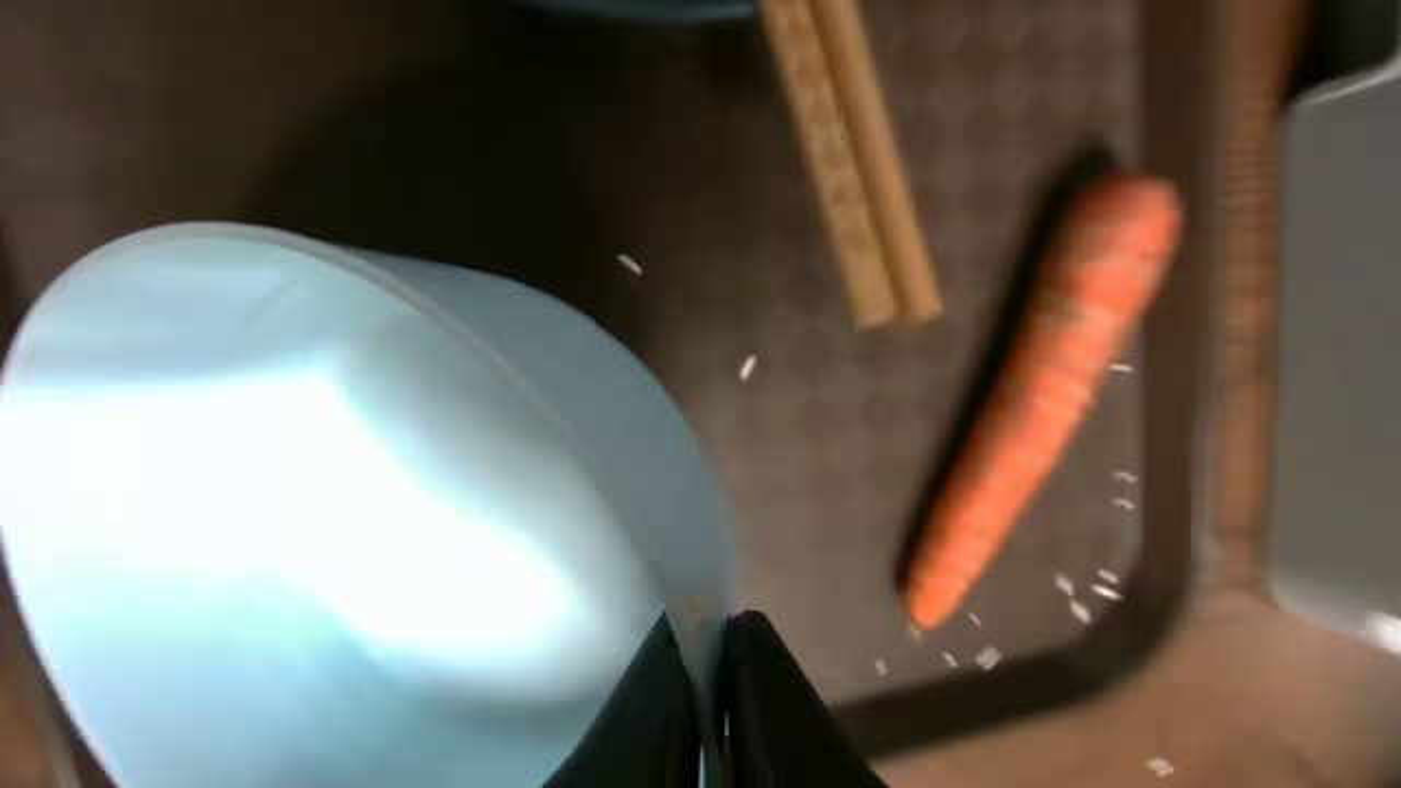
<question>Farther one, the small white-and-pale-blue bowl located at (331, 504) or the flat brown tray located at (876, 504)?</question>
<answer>the flat brown tray</answer>
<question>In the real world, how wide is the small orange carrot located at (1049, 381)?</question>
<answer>2.2 cm</answer>
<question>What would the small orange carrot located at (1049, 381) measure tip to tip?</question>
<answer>12.8 cm</answer>
